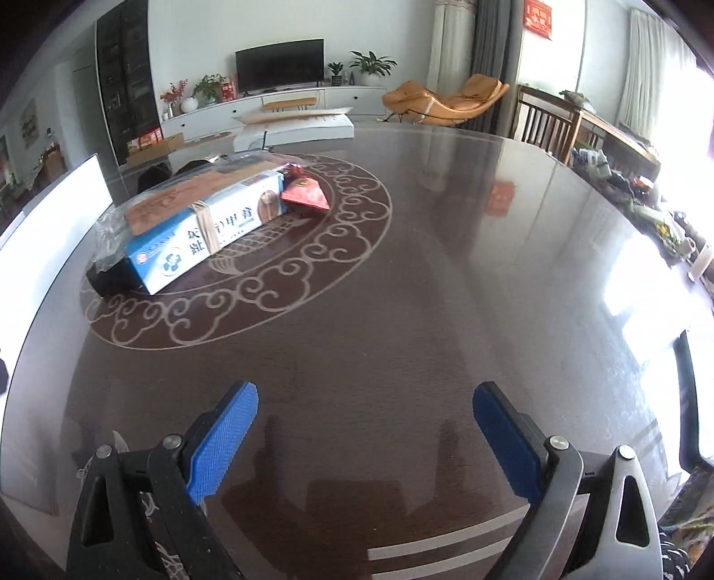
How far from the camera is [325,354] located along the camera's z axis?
0.149 meters

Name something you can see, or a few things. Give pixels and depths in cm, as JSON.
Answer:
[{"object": "red packet", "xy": [306, 195], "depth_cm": 23.3}]

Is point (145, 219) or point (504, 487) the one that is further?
point (145, 219)

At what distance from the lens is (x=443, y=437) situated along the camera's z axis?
116 mm

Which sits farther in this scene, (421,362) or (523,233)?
(523,233)

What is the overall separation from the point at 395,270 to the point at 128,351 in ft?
0.668

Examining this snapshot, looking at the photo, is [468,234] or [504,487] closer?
[504,487]

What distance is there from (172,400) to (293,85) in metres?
3.027

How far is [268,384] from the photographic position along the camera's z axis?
0.135 metres

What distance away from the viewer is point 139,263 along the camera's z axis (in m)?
0.152

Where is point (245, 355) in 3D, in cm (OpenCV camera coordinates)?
(-6.4, 3.7, 14.7)

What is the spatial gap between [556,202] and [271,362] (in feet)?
1.323

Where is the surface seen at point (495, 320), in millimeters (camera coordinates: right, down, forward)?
(91, 19, 165)

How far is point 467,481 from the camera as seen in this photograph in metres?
0.099

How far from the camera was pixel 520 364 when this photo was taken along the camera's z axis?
0.142m

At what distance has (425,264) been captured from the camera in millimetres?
200

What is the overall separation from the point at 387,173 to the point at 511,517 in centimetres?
34.3

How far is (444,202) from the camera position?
0.883 feet
